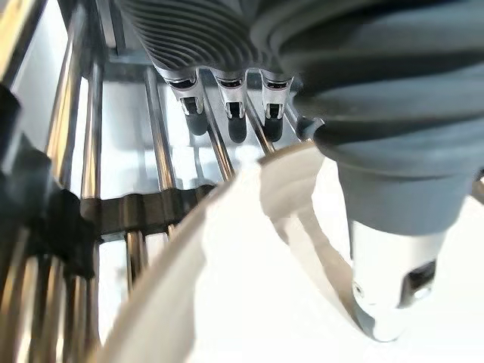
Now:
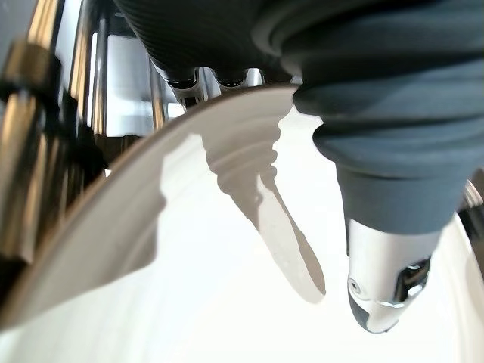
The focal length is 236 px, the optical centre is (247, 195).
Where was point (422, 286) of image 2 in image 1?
on the gripper
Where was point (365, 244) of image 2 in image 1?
on the gripper
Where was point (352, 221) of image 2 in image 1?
on the gripper
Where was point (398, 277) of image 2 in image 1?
on the gripper
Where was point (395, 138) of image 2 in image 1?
on the gripper
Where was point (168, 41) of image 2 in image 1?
on the gripper
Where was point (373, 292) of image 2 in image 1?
on the gripper
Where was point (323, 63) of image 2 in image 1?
on the gripper
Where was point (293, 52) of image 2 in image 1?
on the gripper
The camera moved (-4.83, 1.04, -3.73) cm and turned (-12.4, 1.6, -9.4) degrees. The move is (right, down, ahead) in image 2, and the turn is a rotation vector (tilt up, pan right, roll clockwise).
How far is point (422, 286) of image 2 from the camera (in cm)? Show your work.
In image 1: it moves with the camera, so can't triangulate
Depth ≈ 7.4 cm
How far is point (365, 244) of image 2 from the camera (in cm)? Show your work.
In image 1: it moves with the camera, so can't triangulate
Depth ≈ 6.9 cm
